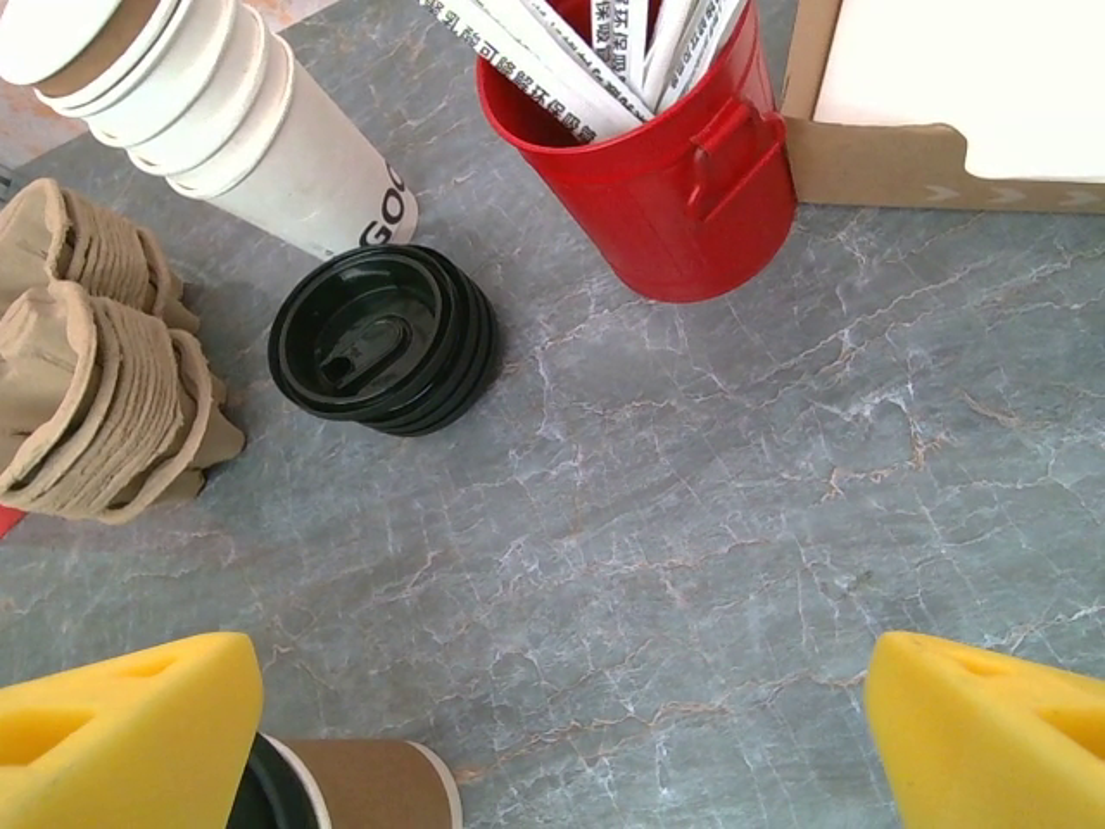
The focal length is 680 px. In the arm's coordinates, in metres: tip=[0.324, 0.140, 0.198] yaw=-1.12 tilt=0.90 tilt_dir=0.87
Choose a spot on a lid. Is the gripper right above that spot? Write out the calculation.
Lid: at (40, 44)
Going straight down, the gripper lands at: (789, 652)
Offset right in the picture ≈ -0.209 m
Offset up in the picture ≈ 0.212 m
Picture right, in the arm's axes = (cos(yaw), sin(yaw)) = (cos(-1.12), sin(-1.12)) = (0.436, -0.900)
Picture up, in the arm's axes = (-sin(yaw), cos(yaw)) = (0.900, 0.436)
Move = offset right · picture right + offset up · picture up = -0.209 · (0.436, -0.900) + 0.212 · (0.900, 0.436) = (0.100, 0.281) m
New position = tip + move = (0.324, 0.140) + (0.100, 0.281) = (0.424, 0.421) m
Distance to move = √(0.100² + 0.281²) = 0.298 m
Lined up (within 0.02 m)? 0.298 ≥ 0.02, so no
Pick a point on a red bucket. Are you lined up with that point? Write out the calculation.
Red bucket: at (684, 202)
Going straight down, the gripper lands at: (789, 652)
Offset right in the picture ≈ -0.005 m
Offset up in the picture ≈ 0.147 m
Picture right, in the arm's axes = (cos(yaw), sin(yaw)) = (cos(-1.12), sin(-1.12)) = (0.436, -0.900)
Picture up, in the arm's axes = (-sin(yaw), cos(yaw)) = (0.900, 0.436)
Move = offset right · picture right + offset up · picture up = -0.005 · (0.436, -0.900) + 0.147 · (0.900, 0.436) = (0.130, 0.069) m
New position = tip + move = (0.324, 0.140) + (0.130, 0.069) = (0.454, 0.209) m
Distance to move = √(0.130² + 0.069²) = 0.147 m
Lined up (within 0.02 m)? 0.147 ≥ 0.02, so no
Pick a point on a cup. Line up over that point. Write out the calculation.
Cup: at (297, 173)
Going straight down, the gripper lands at: (789, 652)
Offset right in the picture ≈ -0.183 m
Offset up in the picture ≈ 0.213 m
Picture right, in the arm's axes = (cos(yaw), sin(yaw)) = (cos(-1.12), sin(-1.12)) = (0.436, -0.900)
Picture up, in the arm's axes = (-sin(yaw), cos(yaw)) = (0.900, 0.436)
Move = offset right · picture right + offset up · picture up = -0.183 · (0.436, -0.900) + 0.213 · (0.900, 0.436) = (0.112, 0.258) m
New position = tip + move = (0.324, 0.140) + (0.112, 0.258) = (0.436, 0.398) m
Distance to move = √(0.112² + 0.258²) = 0.281 m
Lined up before the move (within 0.02 m)? 0.281 ≥ 0.02, so no
